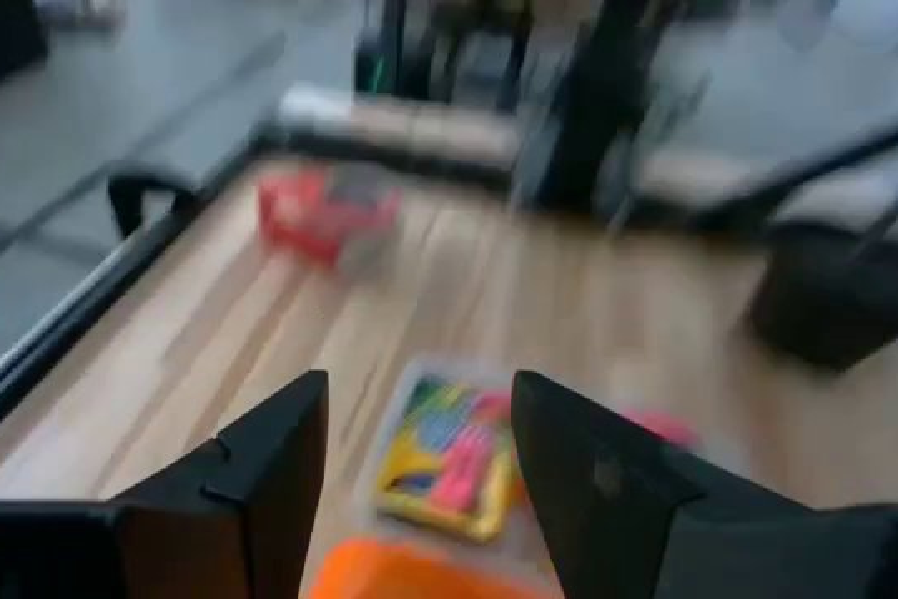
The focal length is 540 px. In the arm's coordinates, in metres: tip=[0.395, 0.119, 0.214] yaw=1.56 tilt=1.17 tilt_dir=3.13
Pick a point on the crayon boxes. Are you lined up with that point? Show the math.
Crayon boxes: pixel (431, 435)
Going straight down, the gripper lands: below the image
Offset right in the image ~ 0.025 m
Offset up in the image ~ 0.148 m
Image right, in the arm's axes = (cos(yaw), sin(yaw)) = (cos(1.56), sin(1.56)) = (0.011, 1.000)
Image up, in the arm's axes = (-sin(yaw), cos(yaw)) = (-1.000, 0.011)
Move = offset right * image right + offset up * image up = 0.025 * (0.011, 1.000) + 0.148 * (-1.000, 0.011) = (-0.148, 0.027) m
Target = tip + move = (0.395, 0.119) + (-0.148, 0.027) = (0.247, 0.146) m
Distance to move = sqrt((-0.148)**2 + 0.027**2) = 0.150 m
Lined up (within 0.02 m)? 0.150 >= 0.02, so no
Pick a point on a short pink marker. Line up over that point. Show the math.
Short pink marker: pixel (469, 458)
Going straight down, the gripper lands: below the image
Offset right in the image ~ 0.051 m
Offset up in the image ~ 0.131 m
Image right, in the arm's axes = (cos(yaw), sin(yaw)) = (cos(1.56), sin(1.56)) = (0.011, 1.000)
Image up, in the arm's axes = (-sin(yaw), cos(yaw)) = (-1.000, 0.011)
Move = offset right * image right + offset up * image up = 0.051 * (0.011, 1.000) + 0.131 * (-1.000, 0.011) = (-0.130, 0.052) m
Target = tip + move = (0.395, 0.119) + (-0.130, 0.052) = (0.265, 0.171) m
Distance to move = sqrt((-0.130)**2 + 0.052**2) = 0.140 m
Lined up before moving (within 0.02 m)? 0.140 >= 0.02, so no
